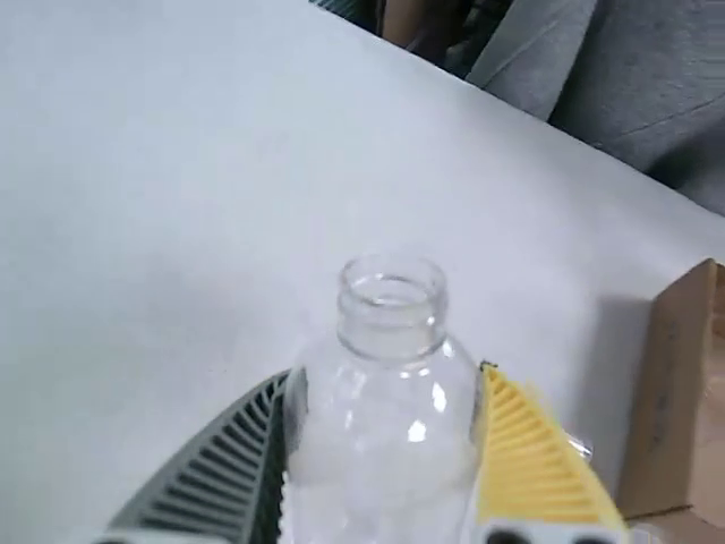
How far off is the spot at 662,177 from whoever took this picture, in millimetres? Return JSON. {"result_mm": 424}
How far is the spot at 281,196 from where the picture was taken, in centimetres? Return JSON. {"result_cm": 32}
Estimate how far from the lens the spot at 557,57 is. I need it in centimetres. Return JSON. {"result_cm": 40}
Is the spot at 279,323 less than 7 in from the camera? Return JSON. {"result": false}
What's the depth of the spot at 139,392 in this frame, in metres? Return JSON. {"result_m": 0.24}
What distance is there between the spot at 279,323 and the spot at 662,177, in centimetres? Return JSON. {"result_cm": 34}
